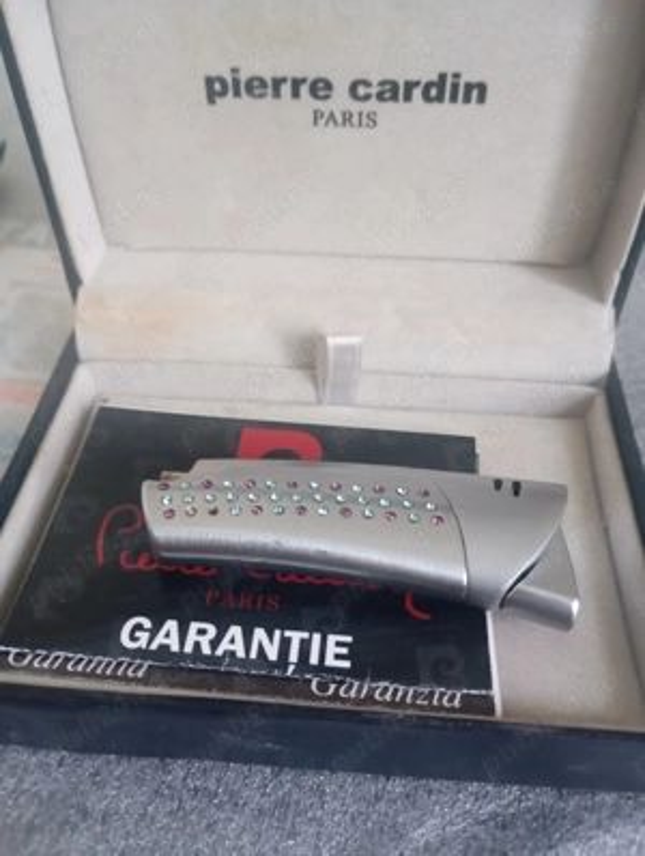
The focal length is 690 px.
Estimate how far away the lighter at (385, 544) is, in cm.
12.7
